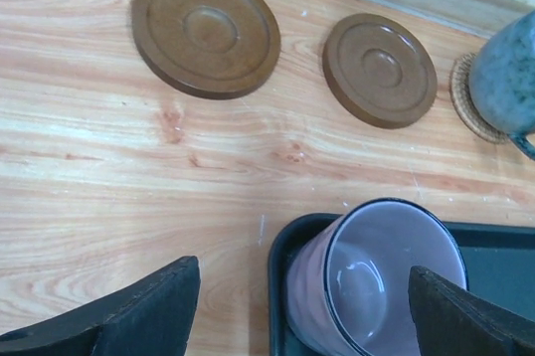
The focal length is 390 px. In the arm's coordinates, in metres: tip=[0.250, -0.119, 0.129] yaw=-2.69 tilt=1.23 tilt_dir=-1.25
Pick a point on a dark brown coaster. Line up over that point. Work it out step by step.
Dark brown coaster: at (206, 35)
Spot straight below the gripper: (240, 305)
Gap right in the image: about -0.045 m
Gap up in the image: about 0.195 m
Image right, in the arm's axes = (cos(yaw), sin(yaw)) = (cos(-2.69), sin(-2.69)) = (-0.900, -0.436)
Image up, in the arm's axes = (-sin(yaw), cos(yaw)) = (0.436, -0.900)
Move = gap right * image right + gap up * image up = -0.045 * (-0.900, -0.436) + 0.195 * (0.436, -0.900) = (0.126, -0.156) m
New position = tip + move = (0.250, -0.119) + (0.126, -0.156) = (0.376, -0.275) m
Distance to move = sqrt(0.126^2 + (-0.156)^2) = 0.201 m
Lined up before moving (within 0.02 m)? 0.201 >= 0.02, so no
